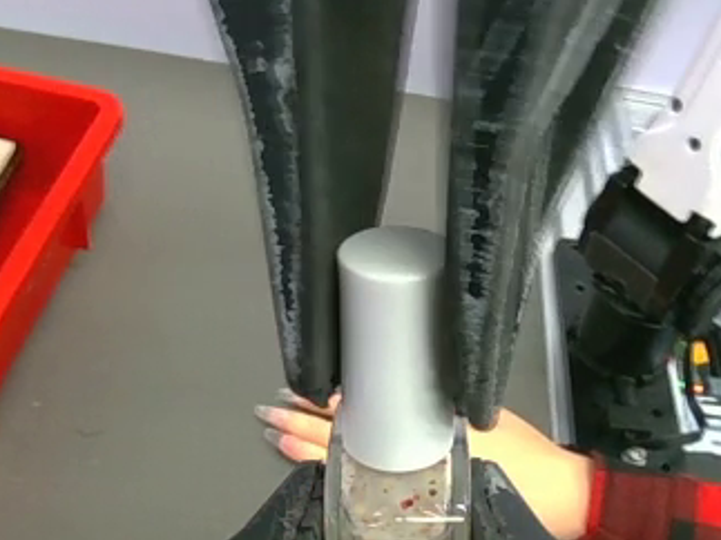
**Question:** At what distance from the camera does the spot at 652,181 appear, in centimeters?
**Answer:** 45.2

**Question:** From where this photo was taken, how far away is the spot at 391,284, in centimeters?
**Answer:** 10.6

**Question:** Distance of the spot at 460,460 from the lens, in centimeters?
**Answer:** 12.0

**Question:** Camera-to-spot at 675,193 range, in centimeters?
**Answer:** 44.4

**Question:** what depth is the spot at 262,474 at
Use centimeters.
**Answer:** 48.0

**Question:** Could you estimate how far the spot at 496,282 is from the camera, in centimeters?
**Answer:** 10.1

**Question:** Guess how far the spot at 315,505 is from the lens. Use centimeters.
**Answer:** 12.1

